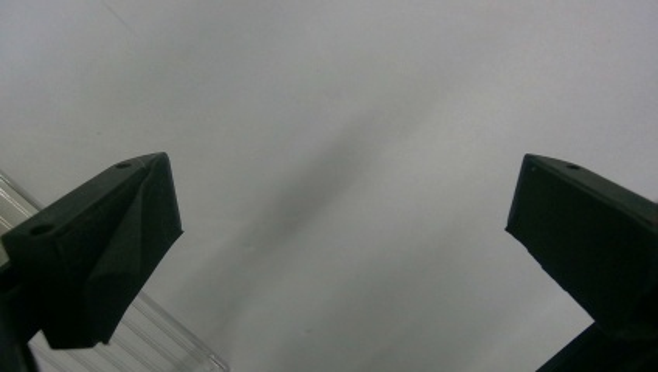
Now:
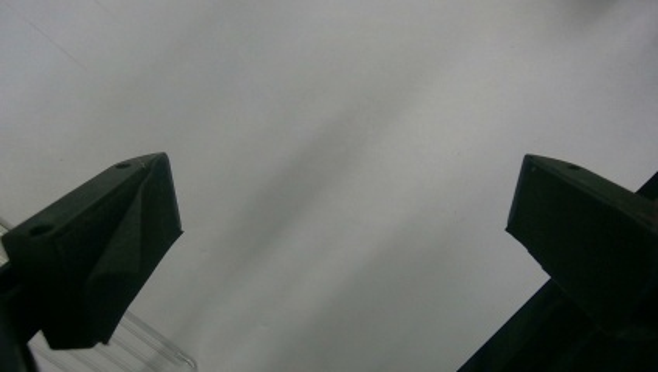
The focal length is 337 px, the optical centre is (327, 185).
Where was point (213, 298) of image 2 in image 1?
[252, 298]
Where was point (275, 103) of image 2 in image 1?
[338, 86]
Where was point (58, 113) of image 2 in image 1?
[96, 83]
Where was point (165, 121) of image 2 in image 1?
[214, 99]
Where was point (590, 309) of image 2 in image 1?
on the gripper
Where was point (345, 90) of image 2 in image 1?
[415, 77]
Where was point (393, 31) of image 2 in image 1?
[474, 14]
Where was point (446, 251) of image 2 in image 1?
[508, 262]
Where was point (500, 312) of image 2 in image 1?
[559, 331]
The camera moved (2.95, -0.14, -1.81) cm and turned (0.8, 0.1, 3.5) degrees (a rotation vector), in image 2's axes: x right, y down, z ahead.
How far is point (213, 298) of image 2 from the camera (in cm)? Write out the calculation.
In image 1: (252, 298)
Lens distortion: small
Corrected for the turn = (252, 298) rotated by (-0.8, -0.1, -3.5) degrees = (258, 308)
Shift in x = 258 - 213 = 45 px
Pixels from centre = 258 - 327 = -69 px
Depth = (focal length · move right - pixels from centre · move ahead) / shift = (337 · 2.95 - (-69) · (-1.81)) / 45 = (994.15 - 124.89) / 45 = 869.26 / 45 = 19.3 cm
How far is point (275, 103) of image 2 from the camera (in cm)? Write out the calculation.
In image 1: (338, 86)
Lens distortion: small
Corrected for the turn = (338, 86) rotated by (-0.8, -0.1, -3.5) degrees = (331, 91)
Shift in x = 331 - 275 = 56 px
Pixels from centre = 331 - 327 = 4 px
Depth = (focal length · move right - pixels from centre · move ahead) / shift = (337 · 2.95 - 4 · (-1.81)) / 56 = (994.15 - (-7.24)) / 56 = 1001.39 / 56 = 17.9 cm
